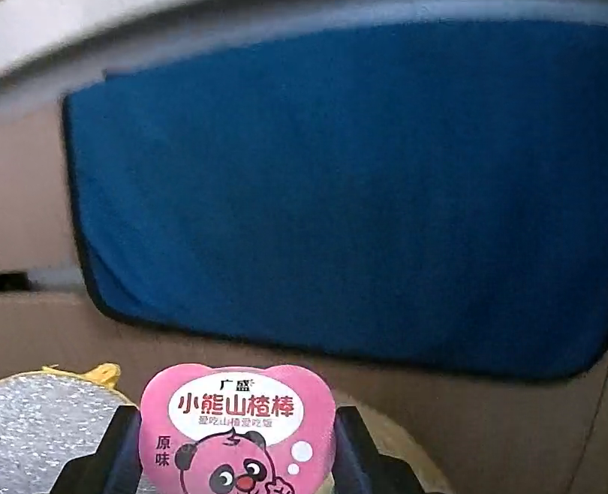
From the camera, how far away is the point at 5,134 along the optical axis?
302mm

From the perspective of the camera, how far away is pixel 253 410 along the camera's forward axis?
11.0 cm

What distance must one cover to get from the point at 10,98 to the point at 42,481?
0.954ft

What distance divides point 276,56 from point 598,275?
0.23m

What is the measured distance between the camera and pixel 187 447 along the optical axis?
101 mm

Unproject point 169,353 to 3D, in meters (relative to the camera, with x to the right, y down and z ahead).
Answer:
(-0.104, 0.082, 0.340)

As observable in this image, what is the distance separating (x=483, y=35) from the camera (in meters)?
0.21

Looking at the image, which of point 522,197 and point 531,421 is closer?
point 522,197

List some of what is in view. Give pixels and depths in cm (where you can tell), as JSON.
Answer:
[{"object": "beige trash bag", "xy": [416, 466]}, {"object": "pink snack wrapper", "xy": [230, 466], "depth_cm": 9.9}]

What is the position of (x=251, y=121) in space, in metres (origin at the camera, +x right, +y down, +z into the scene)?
(-0.029, -0.071, 0.256)

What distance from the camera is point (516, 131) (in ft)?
0.74

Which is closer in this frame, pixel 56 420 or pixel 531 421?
pixel 56 420

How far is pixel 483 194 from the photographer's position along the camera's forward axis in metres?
0.24

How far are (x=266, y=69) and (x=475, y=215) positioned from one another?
14.0 cm

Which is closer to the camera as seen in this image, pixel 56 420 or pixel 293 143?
pixel 56 420

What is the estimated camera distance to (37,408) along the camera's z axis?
6.49 inches

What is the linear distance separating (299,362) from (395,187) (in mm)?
138

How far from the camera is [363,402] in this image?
1.028 feet
